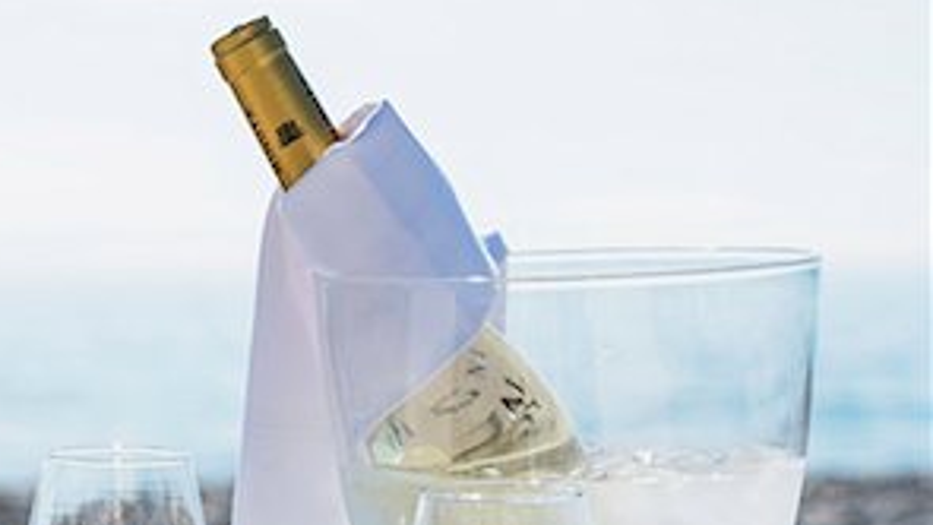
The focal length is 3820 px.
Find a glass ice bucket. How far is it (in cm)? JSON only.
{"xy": [662, 517], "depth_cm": 144.0}
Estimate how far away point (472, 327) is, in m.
1.411
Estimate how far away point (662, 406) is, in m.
1.430
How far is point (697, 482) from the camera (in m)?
1.442
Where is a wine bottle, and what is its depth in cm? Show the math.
Position in the image: (479, 377)
Opposite edges: (229, 33), (517, 472)
Size in the image = sqrt((517 - 229)**2 + (472 - 33)**2) = 525 px
Physical size ~ 19.7 cm
Distance = focal length * physical size / size in the image = 3820 * 19.7 / 525 = 143.3 cm
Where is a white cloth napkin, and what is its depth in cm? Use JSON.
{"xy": [302, 453], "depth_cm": 152.3}
